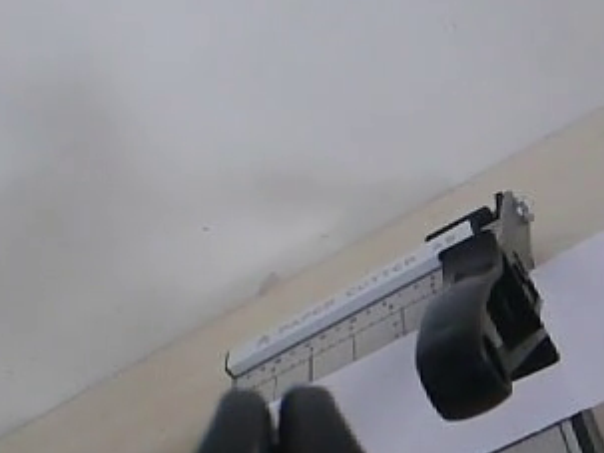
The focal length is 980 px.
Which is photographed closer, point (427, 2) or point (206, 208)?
point (427, 2)

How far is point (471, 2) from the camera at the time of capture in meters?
0.614

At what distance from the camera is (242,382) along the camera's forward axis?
0.565 metres

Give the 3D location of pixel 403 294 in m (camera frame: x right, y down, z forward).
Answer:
(0.055, 0.036, 0.531)

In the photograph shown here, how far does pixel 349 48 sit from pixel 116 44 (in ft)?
0.496

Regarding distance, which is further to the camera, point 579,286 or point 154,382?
point 154,382

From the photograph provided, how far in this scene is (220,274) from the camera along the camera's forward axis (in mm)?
714

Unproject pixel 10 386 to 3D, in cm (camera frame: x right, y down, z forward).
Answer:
(-22.7, 12.4, 76.7)

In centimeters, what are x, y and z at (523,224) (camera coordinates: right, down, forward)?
(12.1, -0.1, 54.2)

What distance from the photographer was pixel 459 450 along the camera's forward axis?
406mm

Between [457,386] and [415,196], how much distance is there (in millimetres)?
462

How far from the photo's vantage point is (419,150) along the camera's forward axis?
2.177ft

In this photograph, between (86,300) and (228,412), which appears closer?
(228,412)

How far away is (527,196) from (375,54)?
13.2 centimetres

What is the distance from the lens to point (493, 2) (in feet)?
2.013

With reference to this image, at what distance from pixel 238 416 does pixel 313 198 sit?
0.577 m

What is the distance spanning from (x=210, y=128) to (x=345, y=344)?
0.202 m

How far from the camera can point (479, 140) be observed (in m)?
0.659

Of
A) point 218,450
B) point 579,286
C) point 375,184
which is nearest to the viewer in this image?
point 218,450

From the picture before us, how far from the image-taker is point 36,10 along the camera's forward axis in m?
0.622

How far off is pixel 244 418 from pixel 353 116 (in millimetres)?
555

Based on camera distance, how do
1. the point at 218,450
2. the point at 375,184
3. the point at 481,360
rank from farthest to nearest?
the point at 375,184, the point at 481,360, the point at 218,450

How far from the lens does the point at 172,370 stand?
2.330 feet
